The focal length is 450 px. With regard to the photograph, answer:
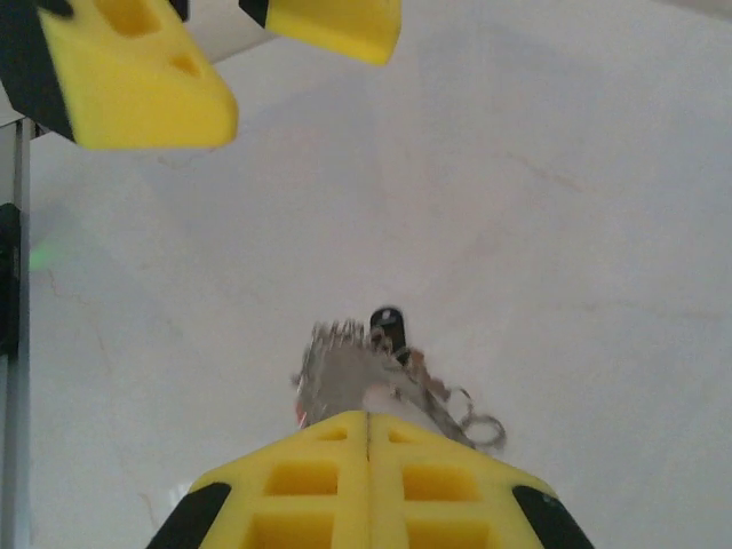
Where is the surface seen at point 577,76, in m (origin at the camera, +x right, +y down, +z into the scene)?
(0.208, -0.193, 0.434)

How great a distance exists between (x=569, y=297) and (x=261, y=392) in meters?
0.203

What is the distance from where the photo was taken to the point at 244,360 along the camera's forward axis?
298 mm

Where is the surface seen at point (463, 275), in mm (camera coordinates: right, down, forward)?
(69, 0, 310)

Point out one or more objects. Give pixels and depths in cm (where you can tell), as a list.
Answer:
- black key [387, 320]: 29.1 cm
- keyring [344, 384]

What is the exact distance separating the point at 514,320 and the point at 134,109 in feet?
0.793

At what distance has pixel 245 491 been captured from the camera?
6.2 cm

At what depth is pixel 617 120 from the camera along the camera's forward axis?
1.258 ft

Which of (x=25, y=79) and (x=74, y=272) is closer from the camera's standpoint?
(x=25, y=79)

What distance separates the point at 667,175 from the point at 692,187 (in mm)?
19

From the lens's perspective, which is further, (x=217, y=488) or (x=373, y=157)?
(x=373, y=157)

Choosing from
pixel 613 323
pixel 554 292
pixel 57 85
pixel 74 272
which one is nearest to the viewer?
pixel 57 85

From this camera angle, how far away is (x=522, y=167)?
0.367 metres

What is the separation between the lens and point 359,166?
40.6cm

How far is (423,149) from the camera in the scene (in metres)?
0.405

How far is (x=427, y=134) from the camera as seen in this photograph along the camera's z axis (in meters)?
0.418

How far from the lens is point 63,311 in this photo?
14.03 inches

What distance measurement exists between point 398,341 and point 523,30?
0.425 metres
